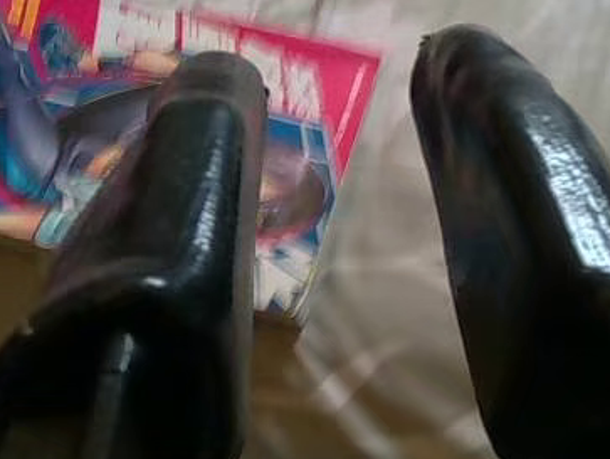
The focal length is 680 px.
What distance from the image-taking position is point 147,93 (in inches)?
12.93

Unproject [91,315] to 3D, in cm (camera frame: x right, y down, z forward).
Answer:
(-2.3, 0.9, 7.5)

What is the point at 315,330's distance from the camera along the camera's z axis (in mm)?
286

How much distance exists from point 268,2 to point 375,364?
0.686 feet

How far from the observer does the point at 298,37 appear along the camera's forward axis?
1.127ft

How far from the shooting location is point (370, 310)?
0.938ft

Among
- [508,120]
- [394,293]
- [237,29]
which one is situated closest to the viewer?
[508,120]

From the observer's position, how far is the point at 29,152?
311mm

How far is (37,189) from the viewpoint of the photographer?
301 millimetres

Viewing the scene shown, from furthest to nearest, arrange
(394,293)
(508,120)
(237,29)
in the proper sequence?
(237,29) → (394,293) → (508,120)

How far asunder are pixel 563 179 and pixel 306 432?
0.787ft

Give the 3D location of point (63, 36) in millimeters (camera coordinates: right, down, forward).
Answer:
(-126, -100, 344)

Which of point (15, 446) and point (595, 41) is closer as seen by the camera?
point (15, 446)

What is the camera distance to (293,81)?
33.2 centimetres

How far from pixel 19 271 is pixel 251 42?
0.16 metres

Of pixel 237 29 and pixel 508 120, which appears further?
pixel 237 29

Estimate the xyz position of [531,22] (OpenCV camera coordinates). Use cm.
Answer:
(12.4, -11.3, 35.4)

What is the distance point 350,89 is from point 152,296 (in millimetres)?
266

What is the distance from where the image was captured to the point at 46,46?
34.1 centimetres

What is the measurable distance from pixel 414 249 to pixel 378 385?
6.0 centimetres

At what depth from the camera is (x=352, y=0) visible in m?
0.37

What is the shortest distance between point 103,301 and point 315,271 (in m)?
0.21

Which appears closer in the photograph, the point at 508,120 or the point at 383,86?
the point at 508,120
